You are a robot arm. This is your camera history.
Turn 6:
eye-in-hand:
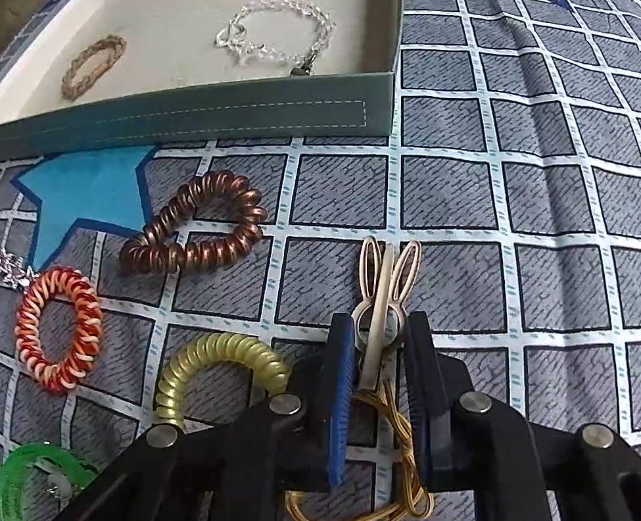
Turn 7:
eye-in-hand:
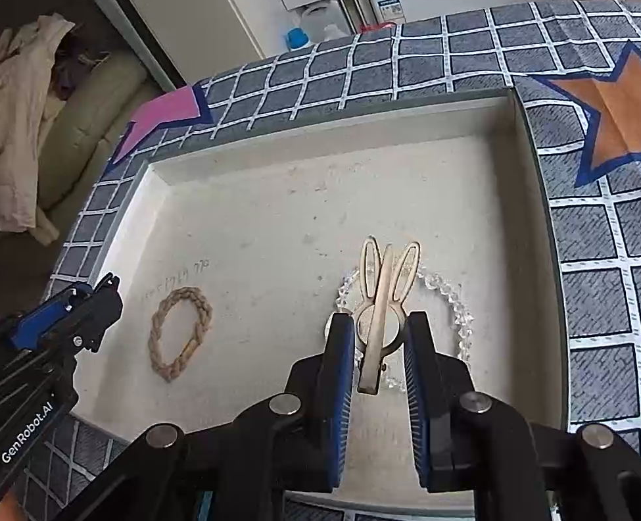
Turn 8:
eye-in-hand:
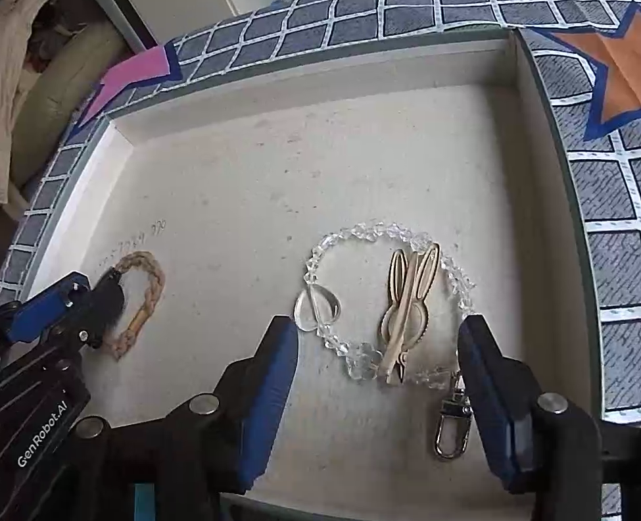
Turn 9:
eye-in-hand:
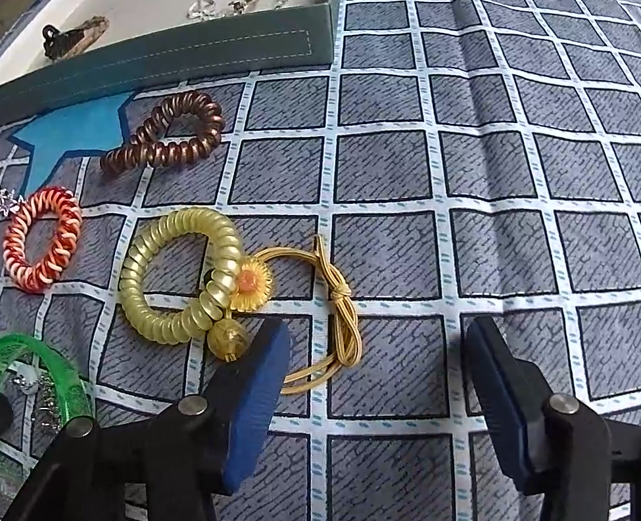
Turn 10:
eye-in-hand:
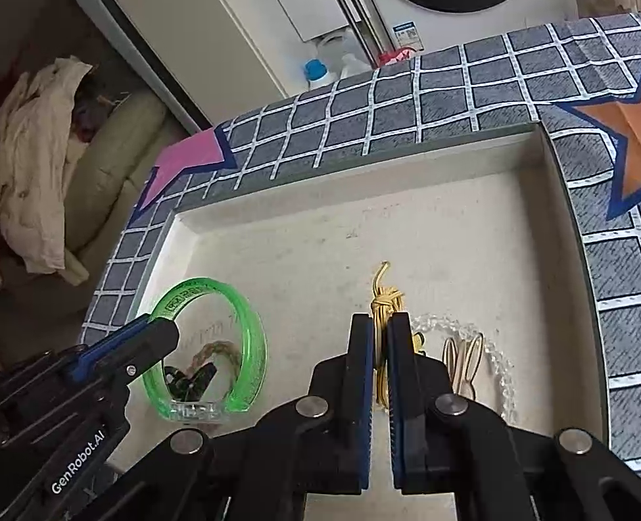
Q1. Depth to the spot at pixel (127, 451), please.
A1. Close to 0.254 meters.

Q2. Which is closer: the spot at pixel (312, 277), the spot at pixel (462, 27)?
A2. The spot at pixel (312, 277), by the look of it.

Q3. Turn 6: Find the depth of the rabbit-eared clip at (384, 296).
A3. The depth is 0.138 meters.

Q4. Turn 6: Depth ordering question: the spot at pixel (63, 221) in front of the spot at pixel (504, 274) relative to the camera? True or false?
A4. false

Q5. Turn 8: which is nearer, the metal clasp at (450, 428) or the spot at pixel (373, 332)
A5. The metal clasp at (450, 428) is in front.

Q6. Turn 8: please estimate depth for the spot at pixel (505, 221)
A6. 0.154 meters, roughly.

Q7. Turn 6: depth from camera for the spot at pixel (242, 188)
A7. Close to 0.152 meters.

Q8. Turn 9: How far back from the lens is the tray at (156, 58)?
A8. Its depth is about 0.185 meters.

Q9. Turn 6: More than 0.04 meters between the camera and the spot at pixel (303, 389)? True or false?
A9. true

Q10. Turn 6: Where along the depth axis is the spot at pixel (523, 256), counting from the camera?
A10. 0.137 meters, roughly.

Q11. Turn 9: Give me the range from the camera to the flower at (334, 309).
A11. That's 0.134 meters.

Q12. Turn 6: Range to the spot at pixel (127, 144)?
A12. Looks like 0.189 meters.

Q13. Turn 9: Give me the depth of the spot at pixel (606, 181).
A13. About 0.139 meters from the camera.

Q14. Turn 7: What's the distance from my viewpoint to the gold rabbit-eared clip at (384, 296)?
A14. It's 0.135 meters away.

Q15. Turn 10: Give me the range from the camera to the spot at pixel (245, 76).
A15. Around 0.968 meters.

